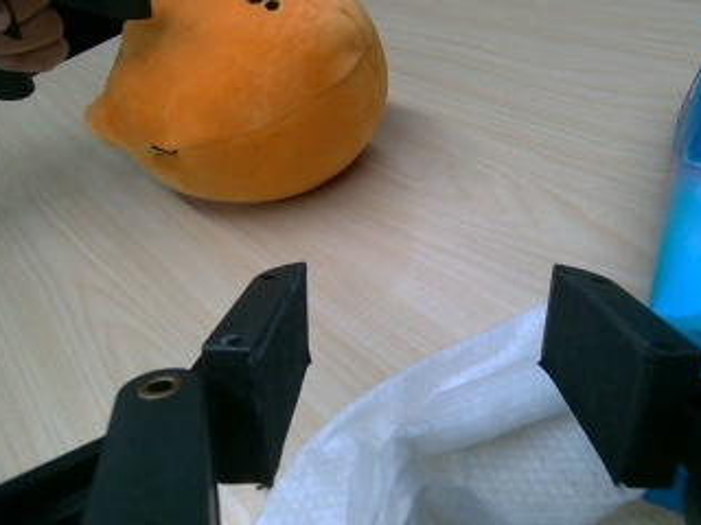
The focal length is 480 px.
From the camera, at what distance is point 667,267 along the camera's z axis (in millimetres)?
129

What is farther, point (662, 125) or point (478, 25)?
point (478, 25)

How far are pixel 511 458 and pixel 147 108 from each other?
209mm

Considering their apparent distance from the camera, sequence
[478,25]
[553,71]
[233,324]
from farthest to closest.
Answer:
[478,25] → [553,71] → [233,324]

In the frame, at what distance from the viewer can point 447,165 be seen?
0.851 ft

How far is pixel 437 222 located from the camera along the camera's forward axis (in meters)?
0.232

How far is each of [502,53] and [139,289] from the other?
0.920 ft

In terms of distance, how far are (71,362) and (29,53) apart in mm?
160

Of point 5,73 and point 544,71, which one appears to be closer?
point 5,73

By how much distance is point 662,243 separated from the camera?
5.42 inches

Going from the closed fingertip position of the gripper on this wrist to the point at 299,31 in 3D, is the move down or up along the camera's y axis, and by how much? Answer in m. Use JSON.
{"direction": "up", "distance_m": 0.104}

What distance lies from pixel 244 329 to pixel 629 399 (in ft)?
0.196

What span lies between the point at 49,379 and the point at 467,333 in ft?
0.615

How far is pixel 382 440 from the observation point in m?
0.152

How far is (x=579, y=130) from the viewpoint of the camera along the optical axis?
9.98 inches

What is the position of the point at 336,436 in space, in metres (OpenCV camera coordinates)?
(-0.004, 0.056, 0.155)

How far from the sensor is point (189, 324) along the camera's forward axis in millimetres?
225

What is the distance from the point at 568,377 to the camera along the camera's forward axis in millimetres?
88

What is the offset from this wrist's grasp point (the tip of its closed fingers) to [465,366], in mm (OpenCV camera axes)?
(24, 30, 53)

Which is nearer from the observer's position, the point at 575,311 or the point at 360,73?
the point at 575,311

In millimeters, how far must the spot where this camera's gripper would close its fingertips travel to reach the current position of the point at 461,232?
119

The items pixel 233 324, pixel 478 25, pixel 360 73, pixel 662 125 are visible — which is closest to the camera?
pixel 233 324

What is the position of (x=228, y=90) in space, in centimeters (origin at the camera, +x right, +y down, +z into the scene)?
(-5.2, -7.4, 20.9)

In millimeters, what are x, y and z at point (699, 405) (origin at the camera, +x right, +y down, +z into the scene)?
(50, 20, 64)

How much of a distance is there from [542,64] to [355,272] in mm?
204

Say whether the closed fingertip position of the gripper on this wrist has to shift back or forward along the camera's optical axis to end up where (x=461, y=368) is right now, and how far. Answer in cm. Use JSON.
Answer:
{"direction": "forward", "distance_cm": 5.3}

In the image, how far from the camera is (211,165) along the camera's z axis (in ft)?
0.747
